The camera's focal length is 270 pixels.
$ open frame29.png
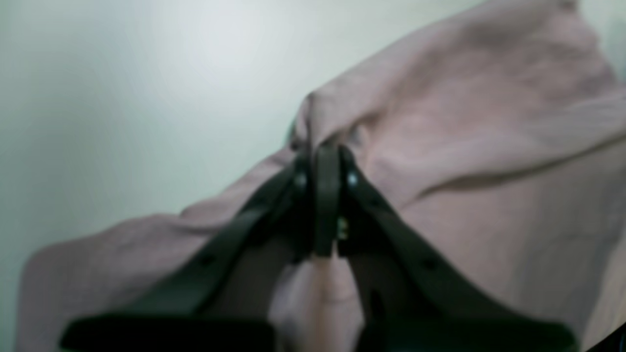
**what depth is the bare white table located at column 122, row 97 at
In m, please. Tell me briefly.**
0.113 m.

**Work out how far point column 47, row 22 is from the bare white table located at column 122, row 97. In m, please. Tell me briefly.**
It's about 0.038 m.

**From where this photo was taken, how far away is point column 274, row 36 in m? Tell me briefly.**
Somewhere near 0.133 m.

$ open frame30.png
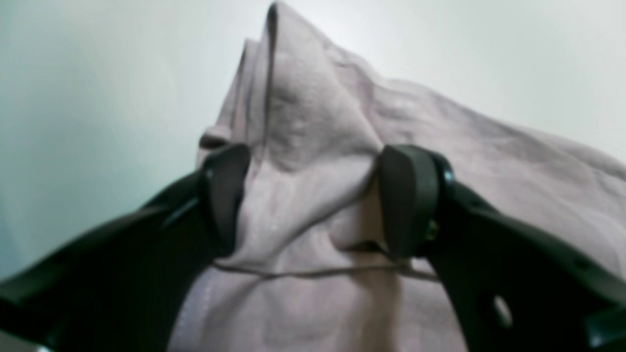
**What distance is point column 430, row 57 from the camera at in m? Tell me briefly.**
It's 0.127 m away.

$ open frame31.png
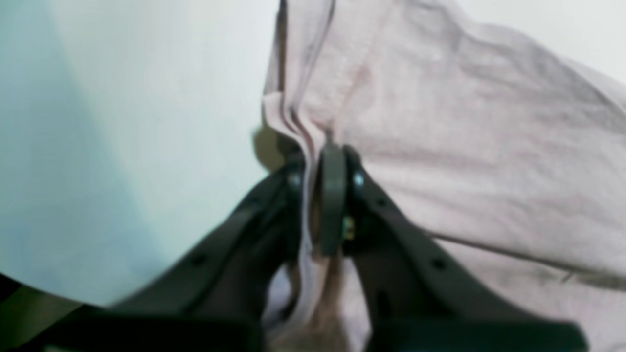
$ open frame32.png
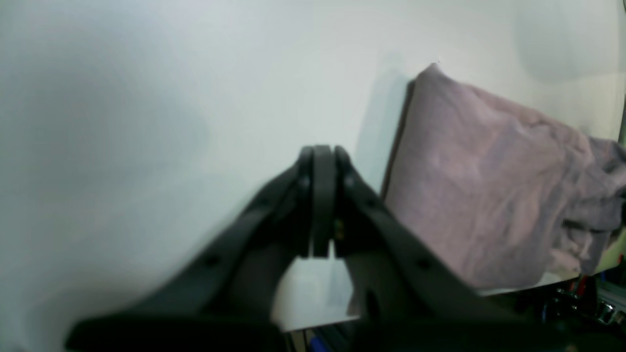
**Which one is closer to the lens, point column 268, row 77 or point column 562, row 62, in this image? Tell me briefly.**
Should be point column 268, row 77.

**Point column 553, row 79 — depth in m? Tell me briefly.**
Depth: 0.259 m.

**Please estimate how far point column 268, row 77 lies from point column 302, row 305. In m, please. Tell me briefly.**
Approximately 0.135 m.

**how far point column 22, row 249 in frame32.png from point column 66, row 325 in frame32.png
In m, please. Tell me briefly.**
Estimated: 0.038 m.

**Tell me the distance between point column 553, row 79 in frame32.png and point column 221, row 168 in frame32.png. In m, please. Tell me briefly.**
Approximately 0.322 m.

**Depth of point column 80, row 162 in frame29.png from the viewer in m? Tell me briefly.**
Around 0.109 m.

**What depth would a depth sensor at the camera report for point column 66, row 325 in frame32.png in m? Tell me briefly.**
I'd estimate 0.109 m.

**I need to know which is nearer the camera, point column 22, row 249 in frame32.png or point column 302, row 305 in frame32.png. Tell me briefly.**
I'd say point column 22, row 249 in frame32.png.

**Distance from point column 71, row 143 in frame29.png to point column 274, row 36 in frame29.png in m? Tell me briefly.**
0.101 m

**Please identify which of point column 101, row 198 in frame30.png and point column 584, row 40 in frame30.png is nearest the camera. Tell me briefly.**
It's point column 101, row 198 in frame30.png.

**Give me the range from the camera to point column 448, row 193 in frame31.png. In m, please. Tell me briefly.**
About 0.121 m from the camera.

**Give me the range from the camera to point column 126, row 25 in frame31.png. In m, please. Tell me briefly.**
Looks like 0.101 m.

